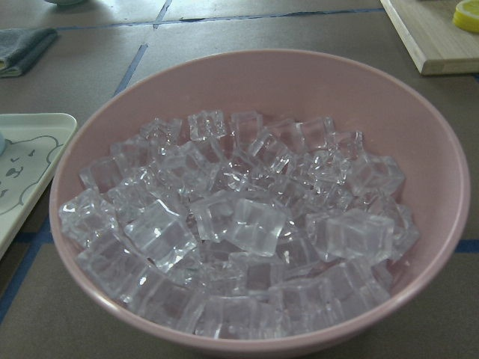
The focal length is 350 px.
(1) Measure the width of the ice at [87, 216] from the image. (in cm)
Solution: 2.6
